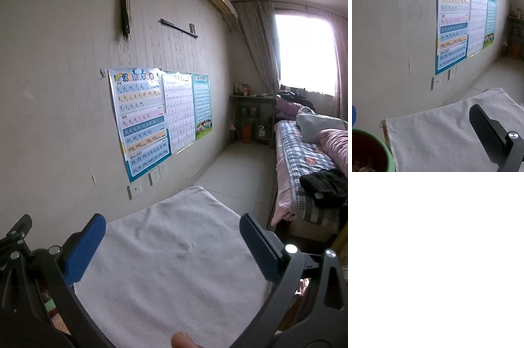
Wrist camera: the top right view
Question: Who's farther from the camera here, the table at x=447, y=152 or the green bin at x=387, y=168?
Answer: table

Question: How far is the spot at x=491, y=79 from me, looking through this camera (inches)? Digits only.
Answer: 64.6

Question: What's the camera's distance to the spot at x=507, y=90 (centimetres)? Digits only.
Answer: 145.7

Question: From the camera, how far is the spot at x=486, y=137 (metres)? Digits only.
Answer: 0.088

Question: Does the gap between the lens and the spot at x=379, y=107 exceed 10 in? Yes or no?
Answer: yes

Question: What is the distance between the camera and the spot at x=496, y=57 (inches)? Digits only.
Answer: 80.8

